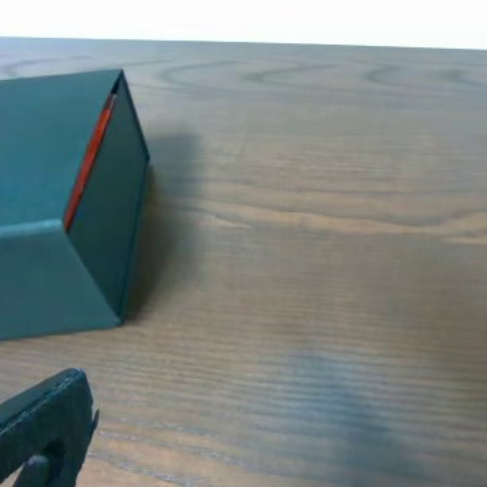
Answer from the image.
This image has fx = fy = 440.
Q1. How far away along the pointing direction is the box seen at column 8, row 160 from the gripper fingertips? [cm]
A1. around 16.5 cm

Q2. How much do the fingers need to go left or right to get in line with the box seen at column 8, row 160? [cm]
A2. 16.1 cm to the left

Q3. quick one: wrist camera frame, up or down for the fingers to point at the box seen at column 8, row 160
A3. up

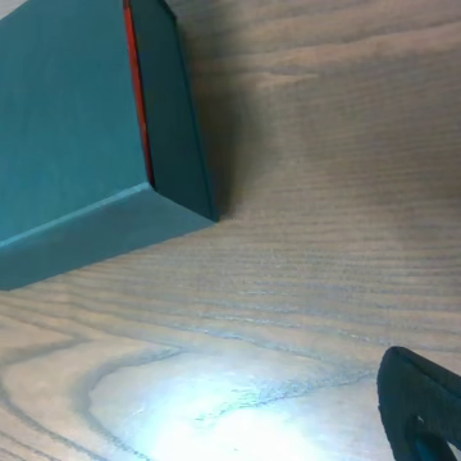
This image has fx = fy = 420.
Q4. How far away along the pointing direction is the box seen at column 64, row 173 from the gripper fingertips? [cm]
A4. around 15.2 cm

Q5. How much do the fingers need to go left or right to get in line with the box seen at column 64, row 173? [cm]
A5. 6.0 cm to the left

